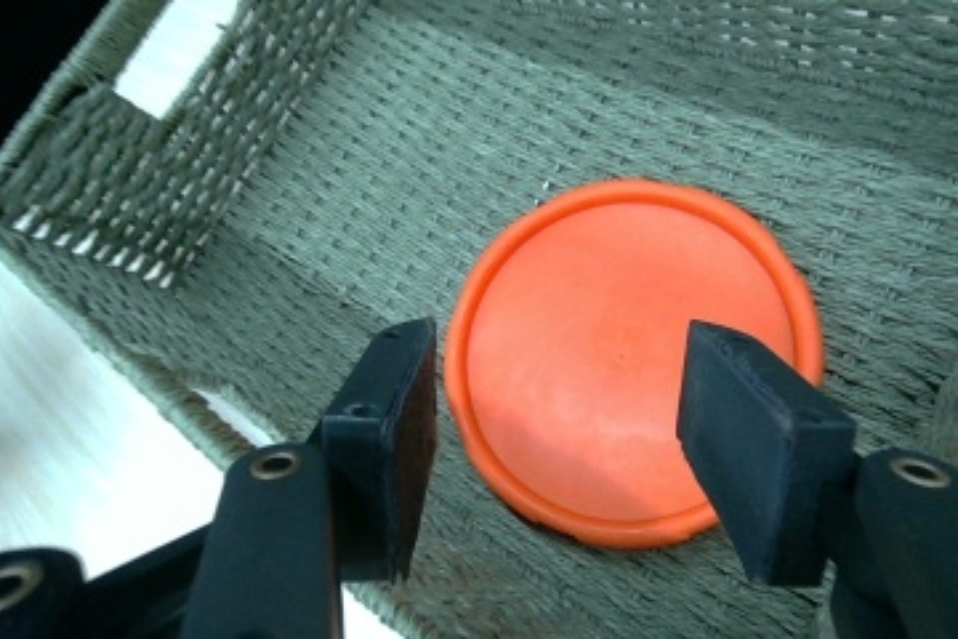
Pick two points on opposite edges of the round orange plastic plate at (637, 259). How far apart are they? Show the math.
Real span ≈ 14.9 cm
Opposite edges: (513, 505), (733, 207)
Apparent span = √((733 − 513)² + (505 − 207)²) = 370 px
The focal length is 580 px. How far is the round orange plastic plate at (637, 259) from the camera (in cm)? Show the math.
Distance from the camera = focal length × real span / apparent span = 580 × 14.9 / 370 = 23.4 cm
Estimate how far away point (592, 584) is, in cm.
23.2
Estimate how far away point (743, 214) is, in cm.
23.3
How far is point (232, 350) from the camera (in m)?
0.318
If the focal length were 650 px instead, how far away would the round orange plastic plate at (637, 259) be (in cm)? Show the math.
Distance from the camera = focal length × real span / apparent span = 650 × 14.9 / 370 = 26.2 cm
